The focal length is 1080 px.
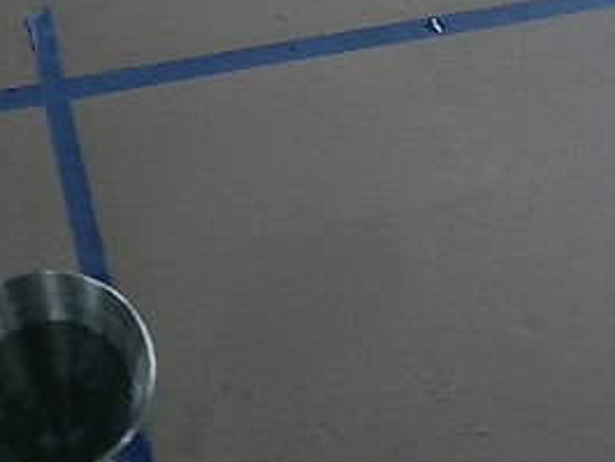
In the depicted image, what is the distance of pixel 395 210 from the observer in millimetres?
400

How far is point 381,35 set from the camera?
439 mm

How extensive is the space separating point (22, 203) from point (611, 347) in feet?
0.70

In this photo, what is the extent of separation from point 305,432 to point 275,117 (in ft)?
0.41

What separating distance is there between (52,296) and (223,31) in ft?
0.68

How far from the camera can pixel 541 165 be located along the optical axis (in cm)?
41.6

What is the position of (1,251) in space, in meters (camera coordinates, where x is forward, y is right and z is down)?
(0.374, -0.106, 0.007)

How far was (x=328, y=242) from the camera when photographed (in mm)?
390

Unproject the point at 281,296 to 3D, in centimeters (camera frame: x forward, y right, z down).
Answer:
(37.8, -0.9, 2.2)

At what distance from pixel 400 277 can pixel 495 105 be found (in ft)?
0.29

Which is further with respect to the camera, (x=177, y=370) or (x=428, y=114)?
(x=428, y=114)

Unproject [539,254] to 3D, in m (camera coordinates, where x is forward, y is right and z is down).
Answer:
(0.397, 0.085, 0.008)

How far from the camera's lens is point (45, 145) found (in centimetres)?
39.6

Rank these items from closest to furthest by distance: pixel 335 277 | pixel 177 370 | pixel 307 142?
pixel 177 370, pixel 335 277, pixel 307 142

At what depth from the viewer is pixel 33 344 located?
0.26 metres

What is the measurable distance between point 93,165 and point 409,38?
0.460ft

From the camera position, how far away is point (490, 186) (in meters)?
0.41

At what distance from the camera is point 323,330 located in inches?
14.71

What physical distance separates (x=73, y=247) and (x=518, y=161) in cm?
17.1

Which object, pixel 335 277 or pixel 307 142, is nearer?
pixel 335 277

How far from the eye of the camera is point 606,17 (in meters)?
0.46

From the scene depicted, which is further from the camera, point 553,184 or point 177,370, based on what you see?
point 553,184

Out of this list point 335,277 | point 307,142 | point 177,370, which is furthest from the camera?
point 307,142
